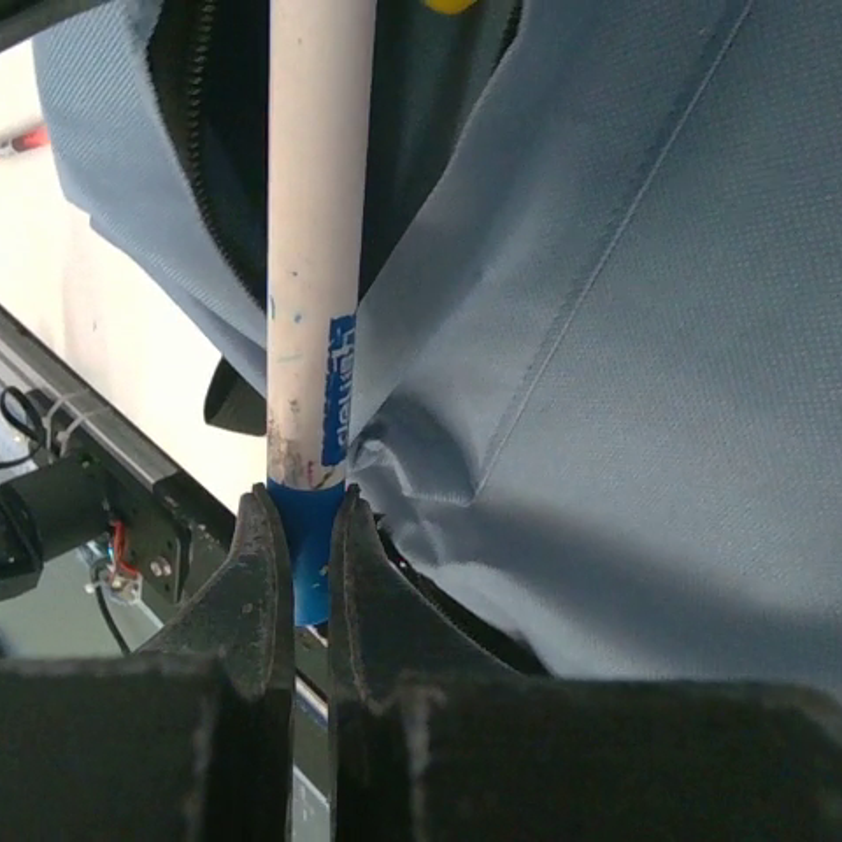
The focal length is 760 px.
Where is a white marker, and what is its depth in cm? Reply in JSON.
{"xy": [320, 228], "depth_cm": 11.6}
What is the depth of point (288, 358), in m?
0.13
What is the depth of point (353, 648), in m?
0.08
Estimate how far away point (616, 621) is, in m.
0.17
